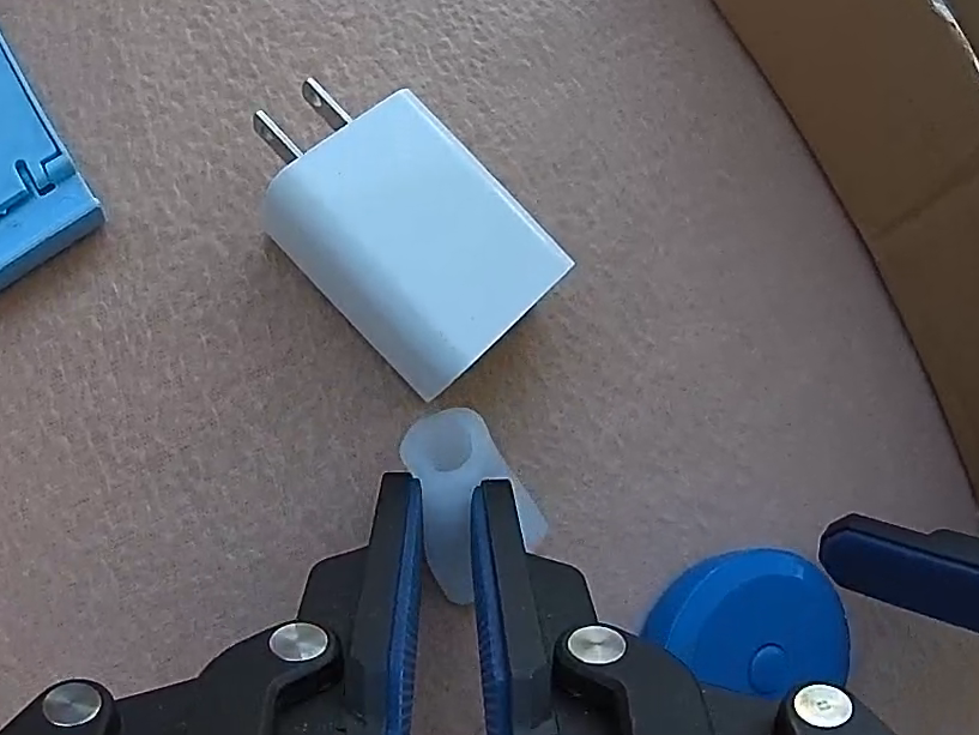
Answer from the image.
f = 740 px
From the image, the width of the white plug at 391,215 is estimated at 4.6 cm.
